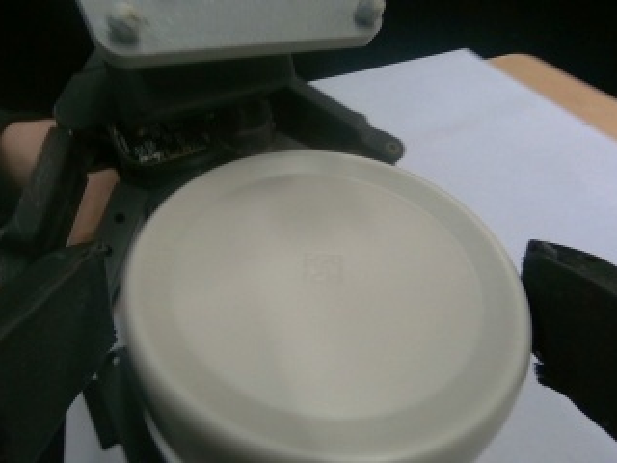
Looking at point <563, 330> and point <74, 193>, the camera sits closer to point <563, 330>.
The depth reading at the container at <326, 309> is 7.6 centimeters.
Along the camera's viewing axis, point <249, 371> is 6.6 centimeters out.
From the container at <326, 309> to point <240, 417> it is 2.4 centimeters.
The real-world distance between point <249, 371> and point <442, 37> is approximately 93.6 centimeters.
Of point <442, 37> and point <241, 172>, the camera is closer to point <241, 172>.
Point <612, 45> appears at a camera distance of 122.9 centimeters.
